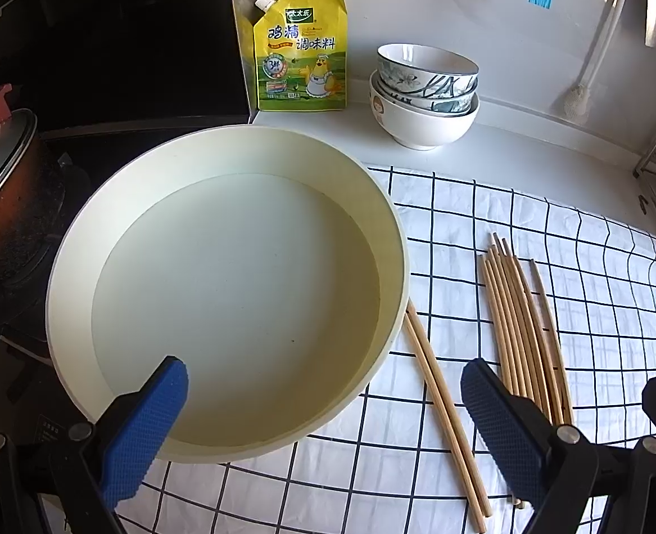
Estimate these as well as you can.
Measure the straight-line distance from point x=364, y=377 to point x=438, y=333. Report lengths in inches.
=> 4.8 inches.
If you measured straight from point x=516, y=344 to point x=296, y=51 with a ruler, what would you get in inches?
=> 16.9 inches.
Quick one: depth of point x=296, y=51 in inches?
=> 15.4 inches.
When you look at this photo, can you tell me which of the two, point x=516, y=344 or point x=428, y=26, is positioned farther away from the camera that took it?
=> Point x=428, y=26.
